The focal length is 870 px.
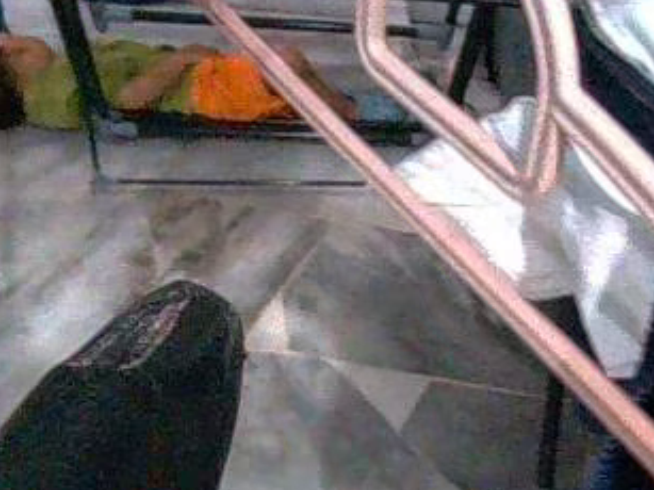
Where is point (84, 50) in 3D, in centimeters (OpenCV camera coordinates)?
(-31.1, -25.4, 118.2)

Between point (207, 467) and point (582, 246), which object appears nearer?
point (207, 467)

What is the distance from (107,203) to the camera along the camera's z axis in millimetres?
1236

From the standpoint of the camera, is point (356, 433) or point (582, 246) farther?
point (356, 433)

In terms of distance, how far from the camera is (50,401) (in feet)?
0.245

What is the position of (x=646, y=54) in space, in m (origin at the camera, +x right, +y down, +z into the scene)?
(0.118, -0.071, 0.302)

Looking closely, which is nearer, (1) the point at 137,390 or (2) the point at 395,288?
(1) the point at 137,390

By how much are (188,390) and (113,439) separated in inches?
0.53

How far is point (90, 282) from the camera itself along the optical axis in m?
1.127

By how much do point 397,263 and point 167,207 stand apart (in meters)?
0.330

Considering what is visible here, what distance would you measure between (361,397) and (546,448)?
226 millimetres

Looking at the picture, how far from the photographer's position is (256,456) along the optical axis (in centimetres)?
94.0

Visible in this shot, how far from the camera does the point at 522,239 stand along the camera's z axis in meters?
0.351

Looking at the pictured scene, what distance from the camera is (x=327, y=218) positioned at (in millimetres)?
1217

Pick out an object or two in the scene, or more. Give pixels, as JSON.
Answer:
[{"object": "pink hanger", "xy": [620, 160]}]

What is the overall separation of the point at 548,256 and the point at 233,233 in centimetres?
87.5

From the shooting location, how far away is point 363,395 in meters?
0.994

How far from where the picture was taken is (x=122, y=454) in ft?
0.232
